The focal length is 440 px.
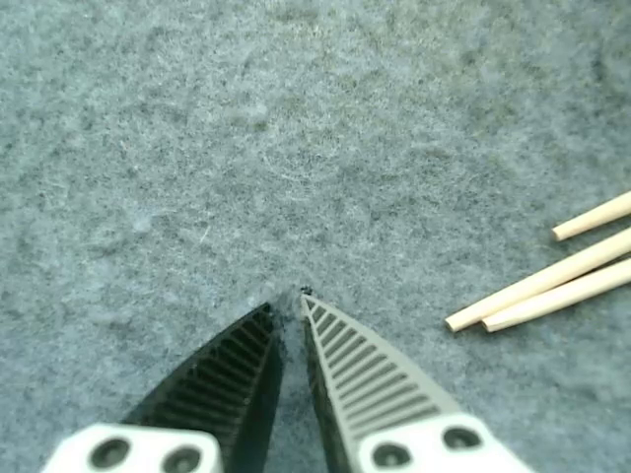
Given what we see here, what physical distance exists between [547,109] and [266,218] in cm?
8.9

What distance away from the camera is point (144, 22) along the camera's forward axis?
0.472ft

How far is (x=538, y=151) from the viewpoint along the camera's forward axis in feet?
0.431

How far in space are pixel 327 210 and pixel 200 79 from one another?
0.190 ft

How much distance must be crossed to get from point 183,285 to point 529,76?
0.399 ft

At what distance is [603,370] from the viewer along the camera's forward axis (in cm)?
12.6

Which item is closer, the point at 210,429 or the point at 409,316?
the point at 210,429

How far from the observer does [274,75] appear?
13.9cm

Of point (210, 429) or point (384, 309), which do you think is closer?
point (210, 429)

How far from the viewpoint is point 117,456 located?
0.232ft

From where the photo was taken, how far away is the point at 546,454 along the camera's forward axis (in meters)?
0.125

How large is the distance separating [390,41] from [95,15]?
9.6cm

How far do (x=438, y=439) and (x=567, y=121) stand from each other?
105mm

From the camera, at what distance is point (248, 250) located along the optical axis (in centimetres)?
13.6

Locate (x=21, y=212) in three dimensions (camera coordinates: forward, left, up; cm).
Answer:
(14.2, 9.3, 0.8)

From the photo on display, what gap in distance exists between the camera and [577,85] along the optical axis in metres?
0.132

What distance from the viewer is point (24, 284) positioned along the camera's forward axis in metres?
0.140

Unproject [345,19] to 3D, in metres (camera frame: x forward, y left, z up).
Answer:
(0.139, -0.010, 0.067)

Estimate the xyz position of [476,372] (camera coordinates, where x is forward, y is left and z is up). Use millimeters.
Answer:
(128, -47, -39)

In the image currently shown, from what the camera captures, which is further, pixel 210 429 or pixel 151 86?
pixel 151 86

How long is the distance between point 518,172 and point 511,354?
53mm
